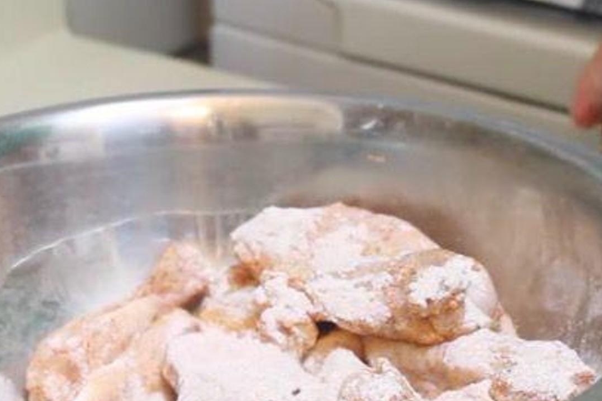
Question: How far is the pile of chicken pieces seen at (x=277, y=367) from me, looking through this camera? Answer in cm. Number only.
Answer: 74.9

Question: Tell me the distance between the camera and the floured chicken piece seen at (x=369, y=271). Answer in cm. Number only.
Answer: 77.4

Question: What is the distance between the camera and the spot at pixel (x=219, y=335)? Answer in cm. Number only.
Answer: 78.3

